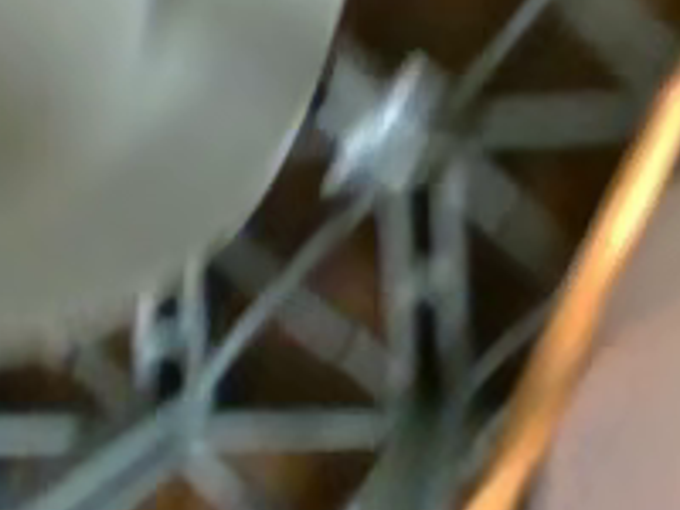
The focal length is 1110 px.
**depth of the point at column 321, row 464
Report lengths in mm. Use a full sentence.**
From the viewpoint of this photo, the point at column 321, row 464 is 219 mm away.

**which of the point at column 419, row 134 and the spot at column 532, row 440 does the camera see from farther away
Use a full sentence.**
Checking the point at column 419, row 134 against the spot at column 532, row 440, the farther from the camera turns out to be the point at column 419, row 134.

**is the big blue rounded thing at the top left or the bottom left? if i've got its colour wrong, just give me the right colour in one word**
grey

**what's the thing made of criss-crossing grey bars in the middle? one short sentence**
it looks like a truss-like framework.

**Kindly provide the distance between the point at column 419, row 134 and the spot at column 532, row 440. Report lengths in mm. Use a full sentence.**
The actual distance between the point at column 419, row 134 and the spot at column 532, row 440 is close to 70 mm.

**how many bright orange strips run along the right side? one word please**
one

